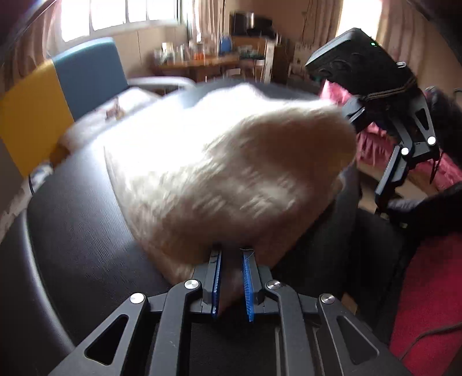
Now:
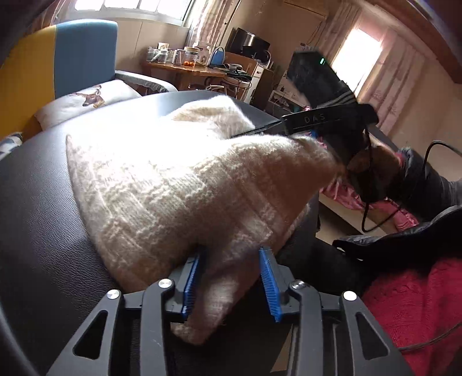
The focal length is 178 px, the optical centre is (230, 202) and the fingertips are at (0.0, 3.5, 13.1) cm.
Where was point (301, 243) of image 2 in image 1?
[341, 214]
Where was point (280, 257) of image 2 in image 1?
[319, 231]
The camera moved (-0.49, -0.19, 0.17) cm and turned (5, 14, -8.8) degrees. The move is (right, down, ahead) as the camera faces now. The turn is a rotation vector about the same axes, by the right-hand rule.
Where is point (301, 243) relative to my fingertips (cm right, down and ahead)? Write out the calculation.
In image 1: (341, 214)
Lens distortion: too large to triangulate
Depth ≈ 25.3 cm
Right of the camera ≈ 10.8 cm
Down from the camera ≈ 6.2 cm
Offset = (right, down, depth) − fingertips = (10.8, 6.2, 25.3) − (0.0, 3.5, 13.1) = (10.8, 2.7, 12.2) cm
Would closing now pinch that exact spot? no
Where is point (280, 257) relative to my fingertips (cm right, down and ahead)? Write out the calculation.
In image 1: (319, 231)
Lens distortion: too large to triangulate
Depth ≈ 22.3 cm
Right of the camera ≈ 6.6 cm
Down from the camera ≈ 7.2 cm
Offset = (right, down, depth) − fingertips = (6.6, 7.2, 22.3) − (0.0, 3.5, 13.1) = (6.6, 3.7, 9.2) cm
Would closing now pinch that exact spot? no
